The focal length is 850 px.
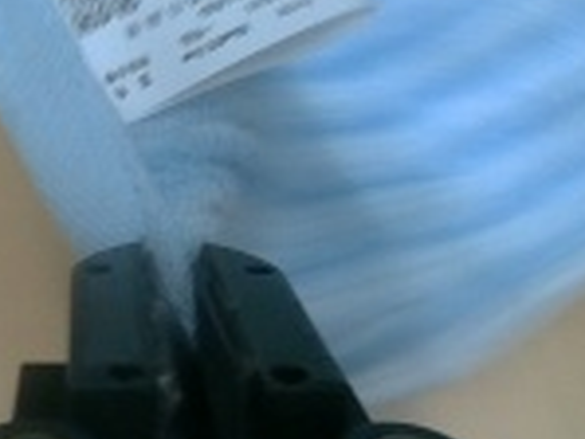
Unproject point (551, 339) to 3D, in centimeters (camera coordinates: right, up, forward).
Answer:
(6.8, -3.3, 25.4)

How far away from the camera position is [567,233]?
0.827ft

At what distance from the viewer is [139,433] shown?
0.256ft

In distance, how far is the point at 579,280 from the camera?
257mm

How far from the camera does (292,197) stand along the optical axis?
0.725 ft

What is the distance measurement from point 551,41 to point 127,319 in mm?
194

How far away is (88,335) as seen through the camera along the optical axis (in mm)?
87

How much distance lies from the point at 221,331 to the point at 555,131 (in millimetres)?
181

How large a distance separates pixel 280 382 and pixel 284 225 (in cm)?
13.7

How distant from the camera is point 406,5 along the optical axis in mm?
242

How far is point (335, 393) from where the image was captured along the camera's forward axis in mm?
80

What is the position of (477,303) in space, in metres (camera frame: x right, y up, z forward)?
(0.046, -0.023, 0.240)

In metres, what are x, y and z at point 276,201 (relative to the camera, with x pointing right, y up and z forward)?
(-0.005, 0.004, 0.219)

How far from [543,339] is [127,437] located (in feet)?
0.634

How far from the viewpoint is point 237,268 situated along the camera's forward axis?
10.7 cm

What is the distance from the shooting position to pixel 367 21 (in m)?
0.236
